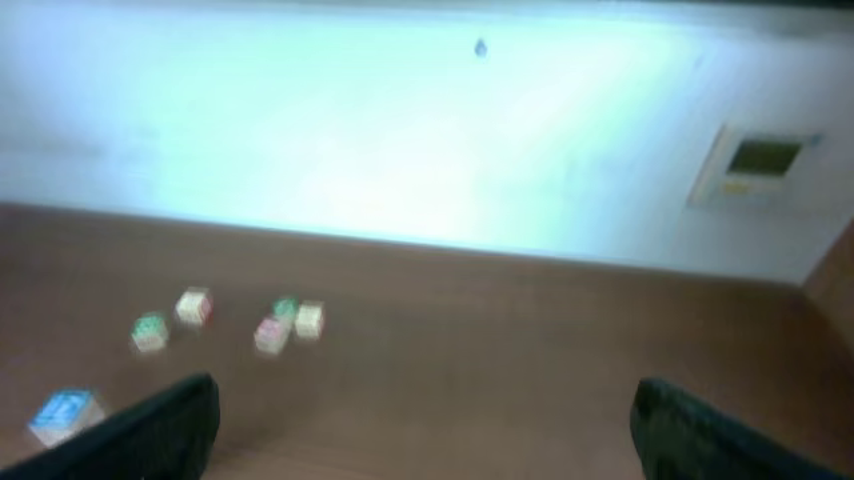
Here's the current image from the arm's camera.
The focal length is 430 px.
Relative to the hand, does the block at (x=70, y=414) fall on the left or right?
Left

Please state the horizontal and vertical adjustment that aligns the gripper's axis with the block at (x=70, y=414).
273 mm to the left / 188 mm down

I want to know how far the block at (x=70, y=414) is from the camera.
330 mm

